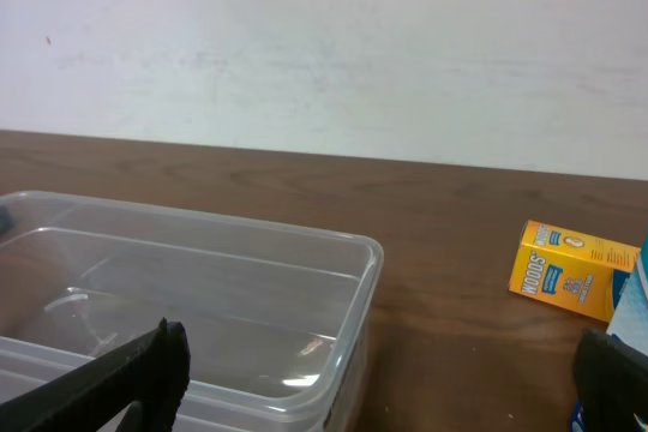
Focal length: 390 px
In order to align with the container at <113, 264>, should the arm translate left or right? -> Left!
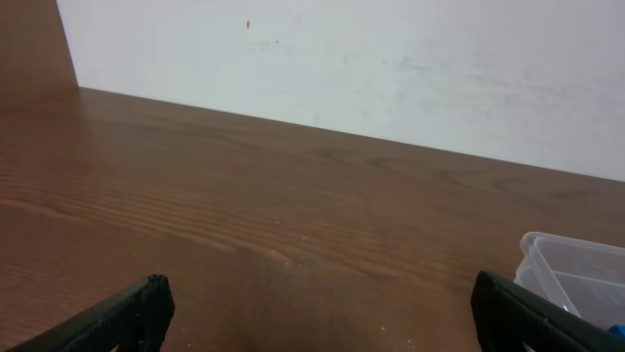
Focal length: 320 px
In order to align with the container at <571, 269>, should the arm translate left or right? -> Right!
